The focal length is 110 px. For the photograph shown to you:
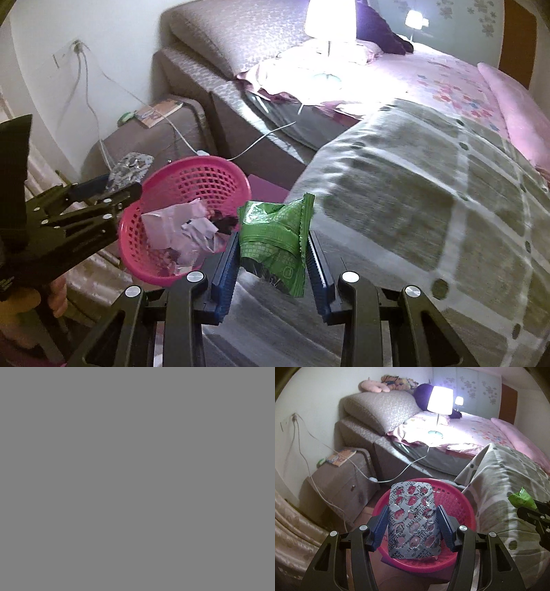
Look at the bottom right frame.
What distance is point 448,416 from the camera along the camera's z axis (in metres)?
1.096

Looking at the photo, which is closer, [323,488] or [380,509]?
[380,509]

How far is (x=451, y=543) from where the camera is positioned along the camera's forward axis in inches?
2.57

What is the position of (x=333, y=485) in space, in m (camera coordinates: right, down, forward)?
(-0.463, 0.021, 0.495)

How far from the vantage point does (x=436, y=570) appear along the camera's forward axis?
0.399ft

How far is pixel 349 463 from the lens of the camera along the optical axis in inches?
23.57

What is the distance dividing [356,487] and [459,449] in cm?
72.1

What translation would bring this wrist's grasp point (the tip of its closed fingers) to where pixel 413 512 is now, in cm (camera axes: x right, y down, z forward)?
(0.2, 0.0, -1.2)

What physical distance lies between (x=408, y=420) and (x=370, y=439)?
424 mm

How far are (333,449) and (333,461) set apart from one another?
147 millimetres

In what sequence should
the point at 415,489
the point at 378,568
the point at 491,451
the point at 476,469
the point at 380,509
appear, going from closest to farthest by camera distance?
the point at 415,489 < the point at 380,509 < the point at 491,451 < the point at 476,469 < the point at 378,568

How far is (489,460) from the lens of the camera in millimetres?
246

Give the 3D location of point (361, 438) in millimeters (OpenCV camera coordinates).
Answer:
(-369, -314, 665)

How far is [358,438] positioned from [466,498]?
0.787 meters

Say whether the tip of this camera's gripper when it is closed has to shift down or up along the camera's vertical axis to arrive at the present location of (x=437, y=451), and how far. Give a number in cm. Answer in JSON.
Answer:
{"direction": "up", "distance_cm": 22.3}

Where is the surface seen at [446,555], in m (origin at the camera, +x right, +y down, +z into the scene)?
(0.069, 0.147, 0.168)

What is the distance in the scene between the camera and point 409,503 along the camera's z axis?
0.126 meters

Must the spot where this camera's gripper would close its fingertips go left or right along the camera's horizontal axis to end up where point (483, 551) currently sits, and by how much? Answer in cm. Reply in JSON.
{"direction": "right", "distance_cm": 5.3}

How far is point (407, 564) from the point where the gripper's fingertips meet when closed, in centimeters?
10.3

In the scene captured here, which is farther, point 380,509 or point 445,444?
point 445,444

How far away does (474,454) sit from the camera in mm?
540

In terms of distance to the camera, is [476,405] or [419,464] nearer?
[419,464]

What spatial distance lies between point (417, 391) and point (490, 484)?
1.457m

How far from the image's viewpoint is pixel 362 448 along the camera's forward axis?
0.725 metres

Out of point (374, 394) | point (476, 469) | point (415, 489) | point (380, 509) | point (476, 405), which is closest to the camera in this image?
point (415, 489)

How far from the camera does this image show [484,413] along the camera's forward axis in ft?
7.373

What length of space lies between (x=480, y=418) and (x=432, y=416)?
125.7 cm
